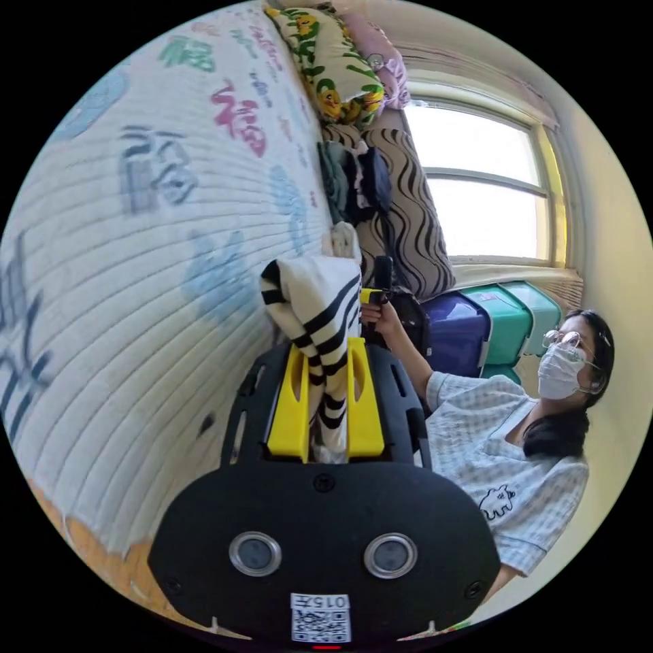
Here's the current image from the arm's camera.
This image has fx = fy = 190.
> From this vantage point, how far off is pixel [471, 221]?
Approximately 127.3 cm.
> From this vantage point, how far off is pixel [205, 242]?
Approximately 13.0 cm.
> From this vantage point, how far off is pixel [364, 201]?
Approximately 71.1 cm.
